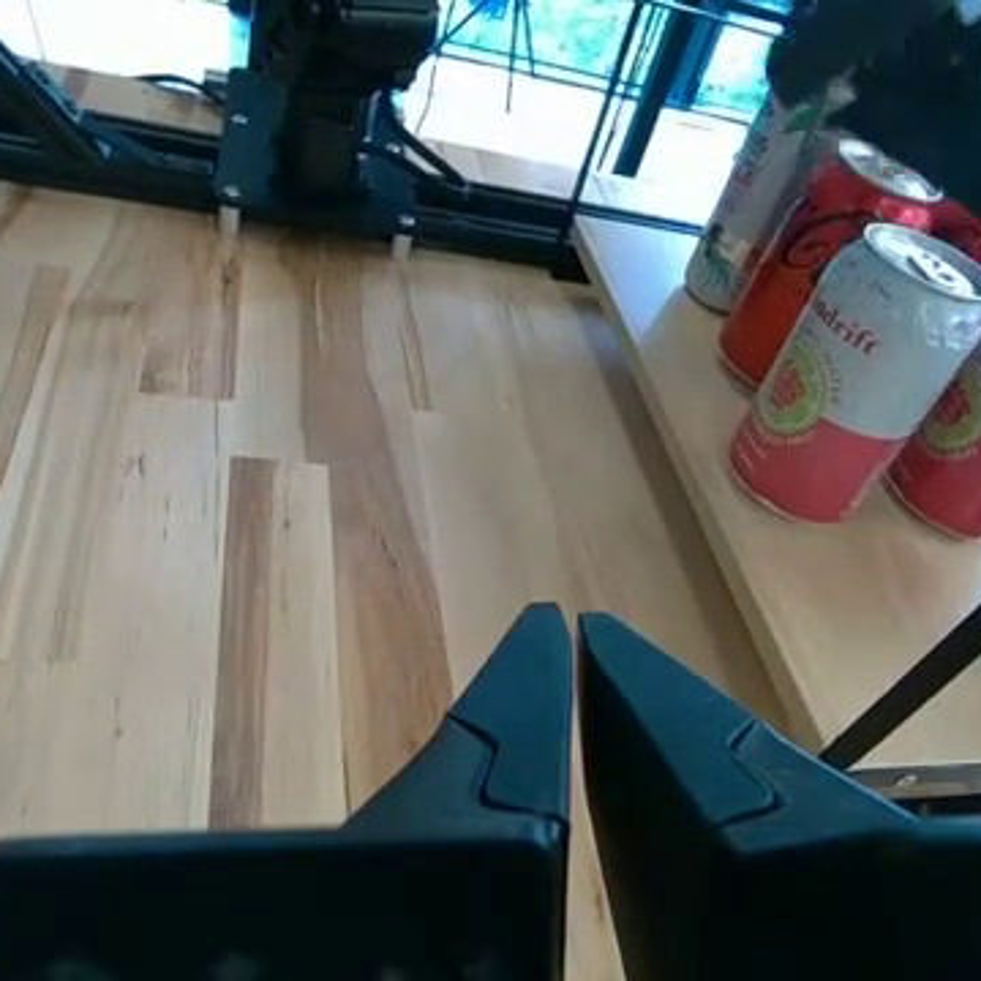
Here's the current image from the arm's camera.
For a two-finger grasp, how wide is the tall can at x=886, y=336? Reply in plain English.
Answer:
About 6.2 cm across.
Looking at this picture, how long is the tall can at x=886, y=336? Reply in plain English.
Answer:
Probably 12.9 cm.
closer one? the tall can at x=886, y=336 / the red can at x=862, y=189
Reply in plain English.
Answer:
The tall can is closer.
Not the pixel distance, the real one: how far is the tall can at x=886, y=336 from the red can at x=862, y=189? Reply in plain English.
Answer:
I get 9.7 cm.
